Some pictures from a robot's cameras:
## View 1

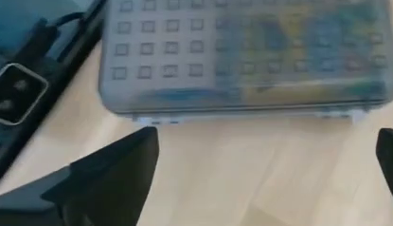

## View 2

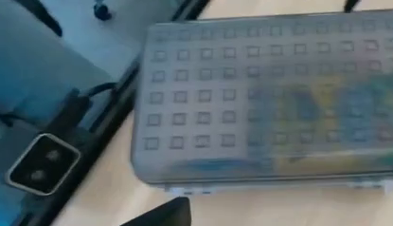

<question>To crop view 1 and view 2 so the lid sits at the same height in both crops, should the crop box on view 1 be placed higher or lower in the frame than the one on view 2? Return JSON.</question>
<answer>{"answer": "higher"}</answer>
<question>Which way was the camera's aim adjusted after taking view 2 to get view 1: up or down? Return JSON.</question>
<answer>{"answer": "down"}</answer>
